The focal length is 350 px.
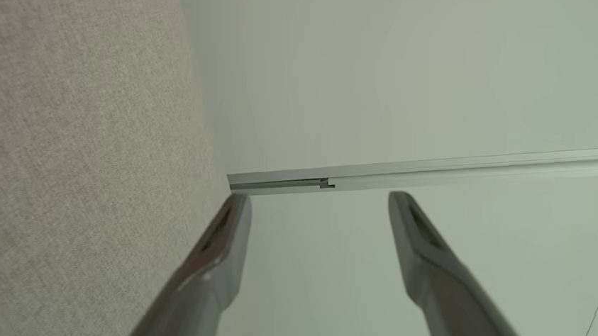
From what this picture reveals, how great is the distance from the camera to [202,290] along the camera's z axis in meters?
0.08

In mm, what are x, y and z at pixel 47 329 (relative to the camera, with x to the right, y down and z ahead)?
(-115, 74, 168)

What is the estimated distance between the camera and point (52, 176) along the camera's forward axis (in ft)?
0.56

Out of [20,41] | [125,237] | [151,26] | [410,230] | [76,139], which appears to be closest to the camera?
[410,230]

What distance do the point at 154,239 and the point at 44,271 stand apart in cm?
8.9

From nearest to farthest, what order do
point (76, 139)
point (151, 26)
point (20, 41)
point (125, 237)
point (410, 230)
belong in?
point (410, 230) < point (20, 41) < point (76, 139) < point (125, 237) < point (151, 26)

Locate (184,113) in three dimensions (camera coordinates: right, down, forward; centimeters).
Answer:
(-10.3, -5.0, 32.3)

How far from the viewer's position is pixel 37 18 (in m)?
0.17

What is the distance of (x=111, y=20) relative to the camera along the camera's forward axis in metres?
0.22

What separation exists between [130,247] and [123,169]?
0.160ft

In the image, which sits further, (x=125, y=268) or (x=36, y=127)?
(x=125, y=268)

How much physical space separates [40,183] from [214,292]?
13.3 cm

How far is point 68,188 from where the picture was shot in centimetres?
18.2

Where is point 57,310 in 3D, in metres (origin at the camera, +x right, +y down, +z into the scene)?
(-0.114, 0.067, 0.173)

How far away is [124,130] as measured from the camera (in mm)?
228

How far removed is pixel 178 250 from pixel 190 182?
0.200 feet

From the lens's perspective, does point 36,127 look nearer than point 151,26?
Yes

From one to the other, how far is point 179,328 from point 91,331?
163 millimetres

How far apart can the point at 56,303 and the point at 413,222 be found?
174 millimetres

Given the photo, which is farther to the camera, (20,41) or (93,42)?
(93,42)

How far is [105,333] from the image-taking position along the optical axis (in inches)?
7.97

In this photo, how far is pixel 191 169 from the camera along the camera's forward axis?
1.061 ft

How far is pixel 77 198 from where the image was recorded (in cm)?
18.7
